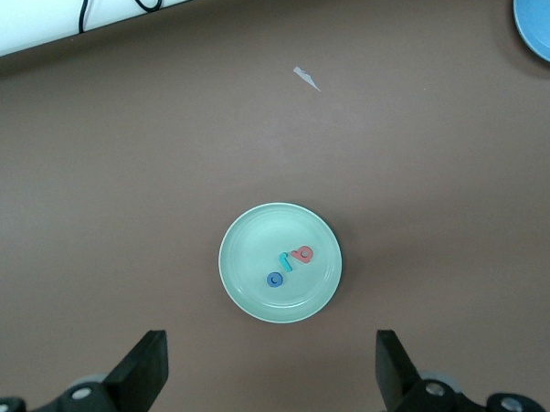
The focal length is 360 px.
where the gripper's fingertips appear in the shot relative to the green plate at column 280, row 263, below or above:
below
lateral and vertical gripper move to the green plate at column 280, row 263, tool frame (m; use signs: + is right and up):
-0.014, -0.073
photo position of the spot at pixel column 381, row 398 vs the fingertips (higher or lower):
lower
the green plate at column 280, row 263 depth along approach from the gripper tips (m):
0.415
